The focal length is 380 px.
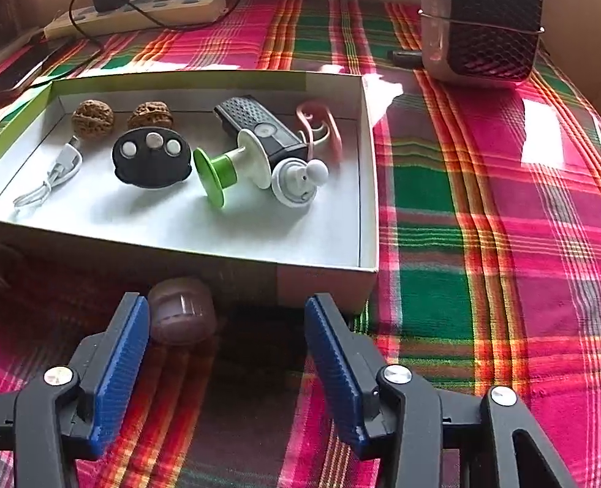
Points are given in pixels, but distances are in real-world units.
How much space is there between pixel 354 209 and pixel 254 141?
0.064 metres

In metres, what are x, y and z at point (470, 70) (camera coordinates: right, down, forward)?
(0.149, -0.137, 0.267)

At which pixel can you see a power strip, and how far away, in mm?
(185, 9), 362 mm

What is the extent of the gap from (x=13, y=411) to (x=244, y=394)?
0.093m

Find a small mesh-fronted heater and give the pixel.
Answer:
[481,11]

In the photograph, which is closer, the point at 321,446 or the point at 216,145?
the point at 321,446

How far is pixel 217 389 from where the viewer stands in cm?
14.2

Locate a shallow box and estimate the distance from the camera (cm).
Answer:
(165,250), 13.9 cm

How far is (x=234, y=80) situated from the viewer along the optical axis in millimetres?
231

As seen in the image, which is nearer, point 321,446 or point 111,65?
point 321,446

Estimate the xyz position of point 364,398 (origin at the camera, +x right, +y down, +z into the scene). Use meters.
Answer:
(0.015, 0.034, 0.077)

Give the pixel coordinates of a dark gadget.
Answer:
(263, 128)

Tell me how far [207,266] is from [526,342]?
0.153 meters

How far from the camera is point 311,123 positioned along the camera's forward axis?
0.224 m

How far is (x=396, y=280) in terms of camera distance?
176mm

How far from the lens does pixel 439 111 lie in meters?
0.268

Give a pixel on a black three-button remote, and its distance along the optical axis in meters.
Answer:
(153, 158), 0.196 meters

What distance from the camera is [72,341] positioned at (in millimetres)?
148

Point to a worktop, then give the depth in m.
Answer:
[533,238], 0.193 m

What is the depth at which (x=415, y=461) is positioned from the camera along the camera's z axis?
0.059 metres

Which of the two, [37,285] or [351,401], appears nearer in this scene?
[351,401]

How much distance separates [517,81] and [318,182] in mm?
237

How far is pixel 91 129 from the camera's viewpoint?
0.218m
